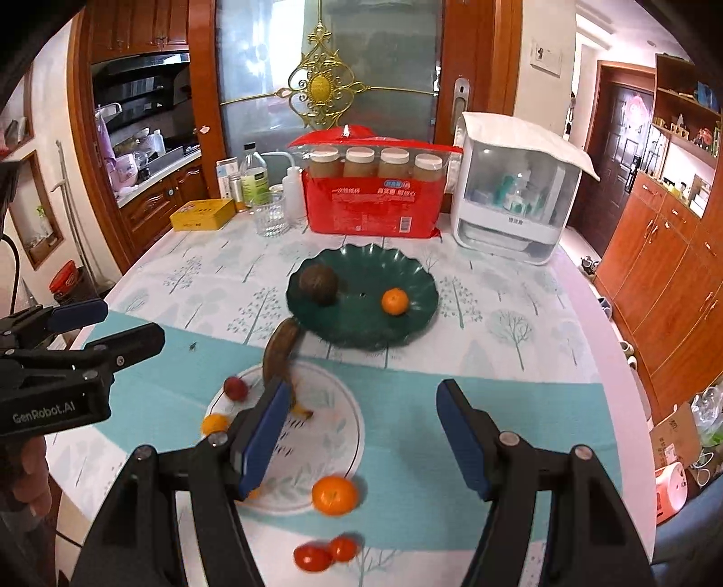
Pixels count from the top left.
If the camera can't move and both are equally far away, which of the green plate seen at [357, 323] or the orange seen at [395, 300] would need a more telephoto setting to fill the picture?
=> the orange
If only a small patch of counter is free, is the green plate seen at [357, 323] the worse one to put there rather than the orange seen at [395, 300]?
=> yes
